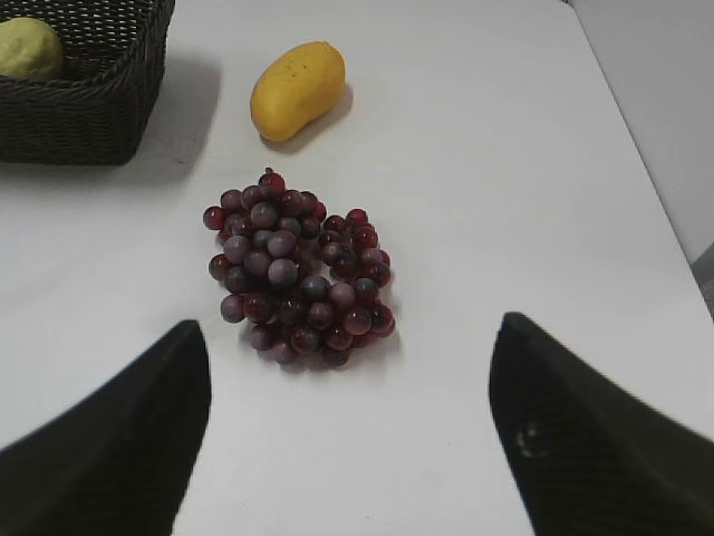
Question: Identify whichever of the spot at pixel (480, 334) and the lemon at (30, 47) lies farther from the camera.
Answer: The lemon at (30, 47).

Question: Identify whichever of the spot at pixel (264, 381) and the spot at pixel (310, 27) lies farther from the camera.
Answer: The spot at pixel (310, 27).

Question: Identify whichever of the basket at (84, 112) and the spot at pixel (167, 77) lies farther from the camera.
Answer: The spot at pixel (167, 77).

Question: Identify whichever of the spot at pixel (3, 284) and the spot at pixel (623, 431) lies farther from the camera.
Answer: The spot at pixel (3, 284).

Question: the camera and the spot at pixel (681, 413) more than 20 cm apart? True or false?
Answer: True.

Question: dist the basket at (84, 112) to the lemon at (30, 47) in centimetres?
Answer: About 12.5 cm.

